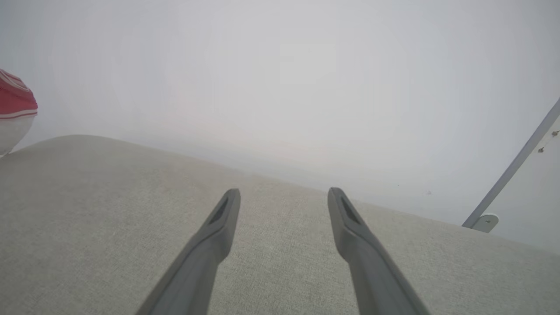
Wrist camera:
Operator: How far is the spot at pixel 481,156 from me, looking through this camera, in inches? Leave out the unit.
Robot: 15.6
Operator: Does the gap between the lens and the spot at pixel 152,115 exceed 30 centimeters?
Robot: yes
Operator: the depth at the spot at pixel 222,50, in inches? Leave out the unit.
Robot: 17.4
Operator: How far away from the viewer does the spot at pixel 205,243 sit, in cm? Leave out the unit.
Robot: 8.0
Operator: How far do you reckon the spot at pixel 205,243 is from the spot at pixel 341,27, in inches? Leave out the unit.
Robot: 15.9
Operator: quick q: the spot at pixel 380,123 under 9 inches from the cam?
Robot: no
